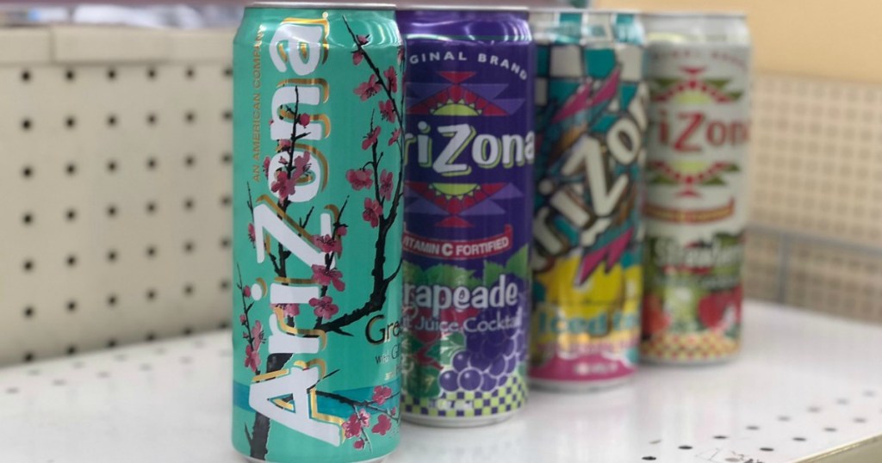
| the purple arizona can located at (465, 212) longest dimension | 19.2 centimeters. |
